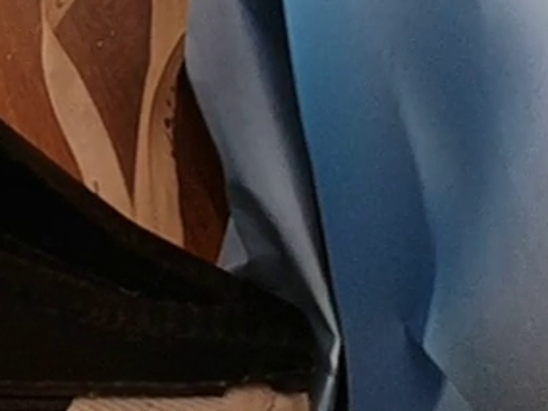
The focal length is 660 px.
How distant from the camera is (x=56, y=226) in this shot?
10.2 centimetres

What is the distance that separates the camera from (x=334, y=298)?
104 millimetres

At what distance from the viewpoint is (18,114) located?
0.679 feet

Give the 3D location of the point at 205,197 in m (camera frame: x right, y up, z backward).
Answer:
(-0.017, 0.002, -0.166)

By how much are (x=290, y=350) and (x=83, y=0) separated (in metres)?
0.148

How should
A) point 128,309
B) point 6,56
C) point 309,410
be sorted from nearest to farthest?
point 128,309, point 309,410, point 6,56

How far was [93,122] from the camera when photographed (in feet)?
0.616

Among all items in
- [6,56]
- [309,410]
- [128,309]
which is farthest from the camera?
[6,56]

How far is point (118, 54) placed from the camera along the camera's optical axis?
18.5 centimetres

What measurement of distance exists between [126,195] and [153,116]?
2.3 centimetres

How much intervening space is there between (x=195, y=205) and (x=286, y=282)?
6.6cm

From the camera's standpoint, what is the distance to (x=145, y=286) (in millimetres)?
101

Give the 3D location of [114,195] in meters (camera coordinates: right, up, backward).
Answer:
(-0.045, 0.003, -0.181)

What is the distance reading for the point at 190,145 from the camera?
0.169 m

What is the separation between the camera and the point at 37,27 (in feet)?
0.674

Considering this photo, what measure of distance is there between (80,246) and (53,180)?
0.012 metres

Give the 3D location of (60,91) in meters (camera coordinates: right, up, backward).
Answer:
(-0.067, 0.036, -0.197)

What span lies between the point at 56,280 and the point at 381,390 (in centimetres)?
6.1

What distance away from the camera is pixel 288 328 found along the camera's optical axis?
97 mm

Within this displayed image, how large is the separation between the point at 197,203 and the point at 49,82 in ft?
0.241

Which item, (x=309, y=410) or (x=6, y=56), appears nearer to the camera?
(x=309, y=410)

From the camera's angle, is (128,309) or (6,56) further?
(6,56)
